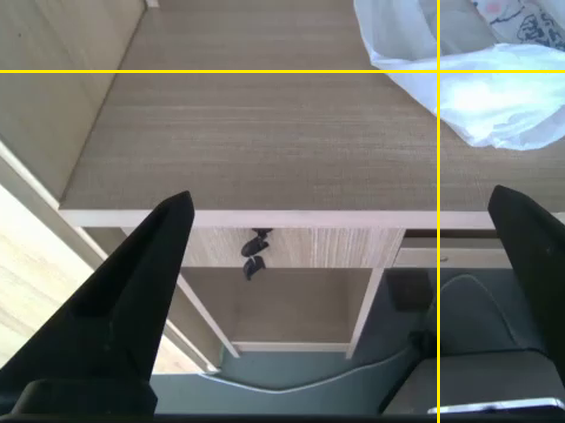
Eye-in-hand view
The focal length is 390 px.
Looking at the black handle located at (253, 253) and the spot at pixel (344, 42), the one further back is the spot at pixel (344, 42).
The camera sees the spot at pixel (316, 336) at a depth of 80.1 cm.
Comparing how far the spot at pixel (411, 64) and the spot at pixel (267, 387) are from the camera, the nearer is the spot at pixel (411, 64).
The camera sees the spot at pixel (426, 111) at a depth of 37.4 cm.
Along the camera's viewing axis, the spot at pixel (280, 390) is 84.7 cm out.
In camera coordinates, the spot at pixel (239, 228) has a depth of 36.0 cm.
